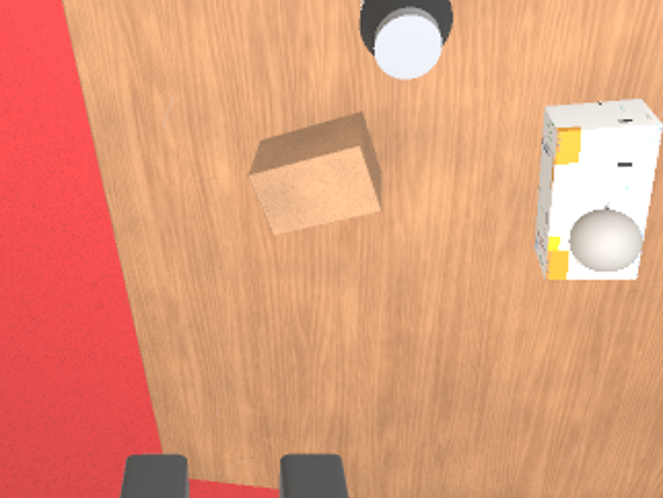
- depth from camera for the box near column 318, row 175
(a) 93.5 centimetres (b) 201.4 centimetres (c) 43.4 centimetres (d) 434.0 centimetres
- c
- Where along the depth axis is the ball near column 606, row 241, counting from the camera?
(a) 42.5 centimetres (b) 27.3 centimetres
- a
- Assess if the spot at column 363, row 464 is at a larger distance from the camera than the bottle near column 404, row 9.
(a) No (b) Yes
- b
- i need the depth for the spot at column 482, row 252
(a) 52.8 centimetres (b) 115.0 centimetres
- a
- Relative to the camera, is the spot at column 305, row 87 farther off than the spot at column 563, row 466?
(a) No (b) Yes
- a
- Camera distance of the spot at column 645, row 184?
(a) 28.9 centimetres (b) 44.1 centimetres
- b
